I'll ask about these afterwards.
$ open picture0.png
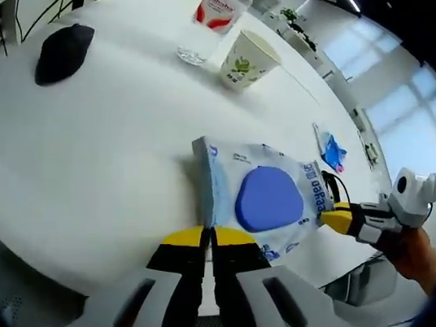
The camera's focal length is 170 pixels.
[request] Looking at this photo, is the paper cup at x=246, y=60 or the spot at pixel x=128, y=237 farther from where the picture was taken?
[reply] The paper cup at x=246, y=60
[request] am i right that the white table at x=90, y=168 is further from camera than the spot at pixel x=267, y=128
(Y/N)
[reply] N
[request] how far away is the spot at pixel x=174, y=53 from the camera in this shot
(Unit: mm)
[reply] About 207 millimeters
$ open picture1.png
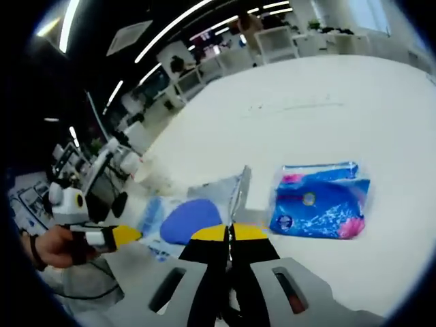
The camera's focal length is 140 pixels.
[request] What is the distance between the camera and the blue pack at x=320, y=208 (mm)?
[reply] About 147 millimeters
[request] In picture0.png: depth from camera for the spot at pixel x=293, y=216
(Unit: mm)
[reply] About 186 millimeters
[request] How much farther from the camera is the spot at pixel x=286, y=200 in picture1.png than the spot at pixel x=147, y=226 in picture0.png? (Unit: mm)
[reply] 55 millimeters
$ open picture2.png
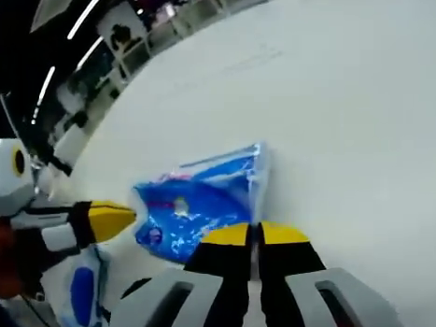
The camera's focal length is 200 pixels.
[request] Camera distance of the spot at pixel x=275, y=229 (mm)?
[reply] About 99 millimeters
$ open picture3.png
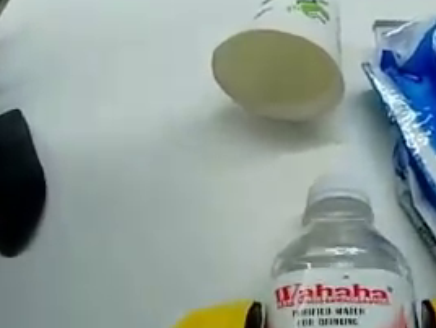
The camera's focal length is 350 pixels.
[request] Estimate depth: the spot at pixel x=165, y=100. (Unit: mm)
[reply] About 231 millimeters
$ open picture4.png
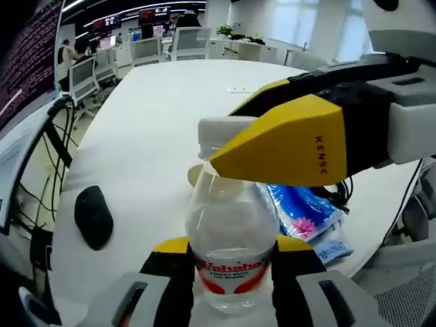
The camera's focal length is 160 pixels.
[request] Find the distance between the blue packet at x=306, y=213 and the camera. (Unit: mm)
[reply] About 189 millimeters
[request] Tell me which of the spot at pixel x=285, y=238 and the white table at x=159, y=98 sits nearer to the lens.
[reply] The spot at pixel x=285, y=238
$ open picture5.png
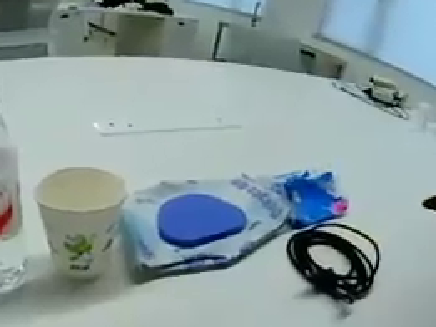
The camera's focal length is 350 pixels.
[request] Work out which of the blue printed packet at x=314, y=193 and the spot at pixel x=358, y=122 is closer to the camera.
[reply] The blue printed packet at x=314, y=193
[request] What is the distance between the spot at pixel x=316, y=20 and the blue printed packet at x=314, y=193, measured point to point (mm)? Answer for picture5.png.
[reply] About 2811 millimeters
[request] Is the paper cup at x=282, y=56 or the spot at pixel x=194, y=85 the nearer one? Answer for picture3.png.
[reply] The paper cup at x=282, y=56
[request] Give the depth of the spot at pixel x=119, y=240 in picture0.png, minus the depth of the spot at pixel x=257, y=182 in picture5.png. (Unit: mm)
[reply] -358 millimeters
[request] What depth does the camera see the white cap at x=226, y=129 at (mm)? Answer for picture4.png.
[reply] About 66 millimeters
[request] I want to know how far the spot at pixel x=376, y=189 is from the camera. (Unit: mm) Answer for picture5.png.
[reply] About 627 millimeters
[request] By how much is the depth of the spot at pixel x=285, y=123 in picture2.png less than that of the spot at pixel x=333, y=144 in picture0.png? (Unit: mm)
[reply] 187 millimeters
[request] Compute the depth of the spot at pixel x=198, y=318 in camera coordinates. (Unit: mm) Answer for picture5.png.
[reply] About 276 millimeters
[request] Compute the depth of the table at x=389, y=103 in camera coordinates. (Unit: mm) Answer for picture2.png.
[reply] About 129 millimeters
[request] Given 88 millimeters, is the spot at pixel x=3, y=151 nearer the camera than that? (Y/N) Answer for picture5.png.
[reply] N
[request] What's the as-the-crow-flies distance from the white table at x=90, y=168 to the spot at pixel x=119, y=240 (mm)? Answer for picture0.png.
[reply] About 59 millimeters
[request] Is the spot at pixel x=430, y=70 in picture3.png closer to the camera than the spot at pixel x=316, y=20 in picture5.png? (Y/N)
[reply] Y
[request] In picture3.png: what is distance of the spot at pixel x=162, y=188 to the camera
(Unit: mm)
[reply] About 199 millimeters
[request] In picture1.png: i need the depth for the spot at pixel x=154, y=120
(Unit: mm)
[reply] About 3928 millimeters
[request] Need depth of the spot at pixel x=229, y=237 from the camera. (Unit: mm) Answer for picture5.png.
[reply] About 380 millimeters
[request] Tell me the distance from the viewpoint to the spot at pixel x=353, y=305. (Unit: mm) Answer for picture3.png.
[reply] About 84 millimeters
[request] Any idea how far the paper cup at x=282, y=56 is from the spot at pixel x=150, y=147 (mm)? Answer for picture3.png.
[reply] About 98 millimeters
